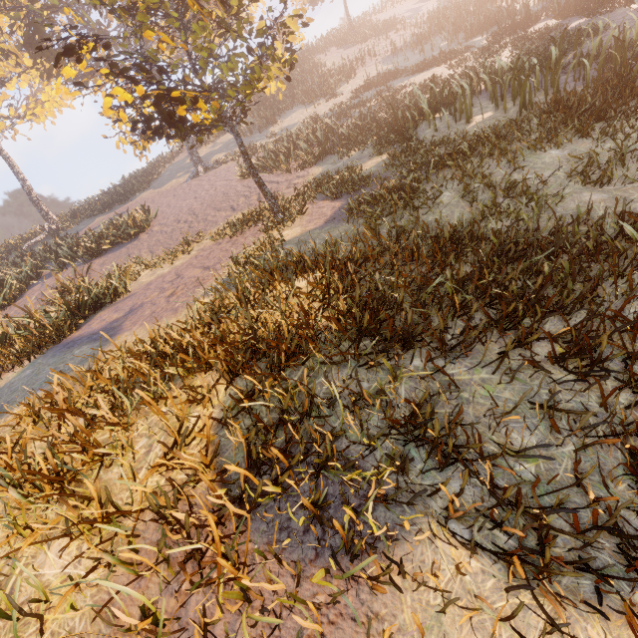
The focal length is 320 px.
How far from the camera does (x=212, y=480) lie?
2.26 m

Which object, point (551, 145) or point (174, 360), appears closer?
point (174, 360)

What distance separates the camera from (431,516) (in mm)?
2186

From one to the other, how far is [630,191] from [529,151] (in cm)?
205

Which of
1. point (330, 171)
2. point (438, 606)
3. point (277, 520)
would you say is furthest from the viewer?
point (330, 171)

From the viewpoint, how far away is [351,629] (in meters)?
1.85

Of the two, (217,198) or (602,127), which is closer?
(602,127)

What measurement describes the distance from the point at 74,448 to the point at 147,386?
34.8 inches

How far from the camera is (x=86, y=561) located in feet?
7.70

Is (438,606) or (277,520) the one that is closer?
(438,606)

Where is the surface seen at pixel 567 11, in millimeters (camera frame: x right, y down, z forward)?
(11902, -14717, 15266)

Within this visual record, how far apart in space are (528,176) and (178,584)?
24.0 feet

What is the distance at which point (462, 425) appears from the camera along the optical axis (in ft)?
8.30

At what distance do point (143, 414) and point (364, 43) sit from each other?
137 feet

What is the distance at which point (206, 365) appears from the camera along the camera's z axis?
3637mm

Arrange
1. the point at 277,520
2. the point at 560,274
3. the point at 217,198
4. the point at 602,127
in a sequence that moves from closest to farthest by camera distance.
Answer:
the point at 277,520 < the point at 560,274 < the point at 602,127 < the point at 217,198

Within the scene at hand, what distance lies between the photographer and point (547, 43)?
12.7 m

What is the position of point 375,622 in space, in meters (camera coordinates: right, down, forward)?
(0.33, 1.76, 1.85)

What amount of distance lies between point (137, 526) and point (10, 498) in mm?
1660

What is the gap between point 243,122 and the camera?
938cm

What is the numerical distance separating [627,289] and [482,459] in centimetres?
246

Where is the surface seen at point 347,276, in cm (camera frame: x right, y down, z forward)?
(38, -57, 432)

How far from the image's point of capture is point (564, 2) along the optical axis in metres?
16.3
